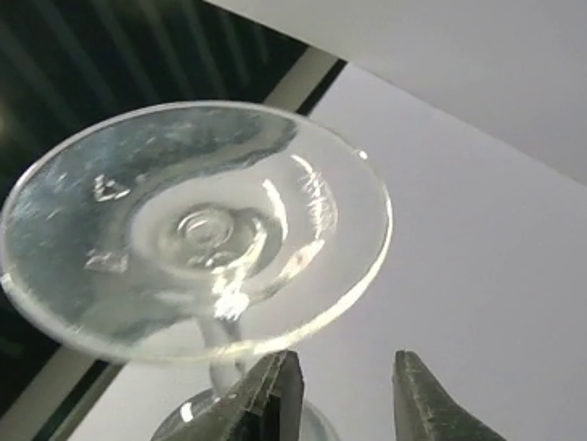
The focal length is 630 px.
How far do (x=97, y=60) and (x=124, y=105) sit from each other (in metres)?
0.242

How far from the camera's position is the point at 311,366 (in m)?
0.798

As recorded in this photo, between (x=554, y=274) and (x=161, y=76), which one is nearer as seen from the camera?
(x=554, y=274)

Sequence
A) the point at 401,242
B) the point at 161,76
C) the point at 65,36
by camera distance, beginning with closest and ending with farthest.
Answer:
the point at 401,242 < the point at 65,36 < the point at 161,76

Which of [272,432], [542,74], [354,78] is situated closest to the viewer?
[272,432]

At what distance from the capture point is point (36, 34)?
1964 millimetres

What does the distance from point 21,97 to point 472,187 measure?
1.600m

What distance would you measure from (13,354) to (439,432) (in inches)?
109.33

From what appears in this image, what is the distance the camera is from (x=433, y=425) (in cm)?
9.1

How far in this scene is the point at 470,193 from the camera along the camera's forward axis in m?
0.861

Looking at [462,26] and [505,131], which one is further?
[505,131]

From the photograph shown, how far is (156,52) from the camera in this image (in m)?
2.414

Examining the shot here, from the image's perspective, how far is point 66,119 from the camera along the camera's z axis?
2.220 meters

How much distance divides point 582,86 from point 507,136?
172 millimetres

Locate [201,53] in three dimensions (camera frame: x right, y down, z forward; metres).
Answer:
(-0.354, -0.653, 2.633)

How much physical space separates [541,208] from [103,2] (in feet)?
5.565

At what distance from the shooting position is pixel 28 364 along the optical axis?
2683 millimetres

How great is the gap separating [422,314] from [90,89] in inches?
69.08

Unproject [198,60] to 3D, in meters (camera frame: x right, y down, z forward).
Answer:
(-0.369, -0.631, 2.647)

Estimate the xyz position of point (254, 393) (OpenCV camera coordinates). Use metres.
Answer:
(-0.007, 0.031, 0.112)

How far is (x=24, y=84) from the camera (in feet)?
6.613

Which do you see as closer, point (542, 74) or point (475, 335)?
point (542, 74)

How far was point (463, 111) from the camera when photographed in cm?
87.9
